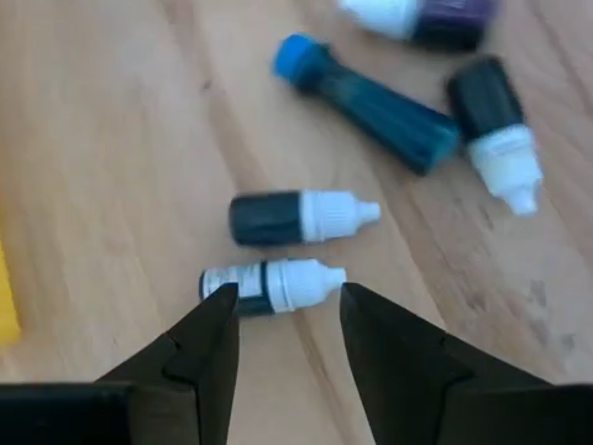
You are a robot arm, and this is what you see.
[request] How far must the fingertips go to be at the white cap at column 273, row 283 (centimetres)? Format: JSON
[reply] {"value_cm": 1.8}
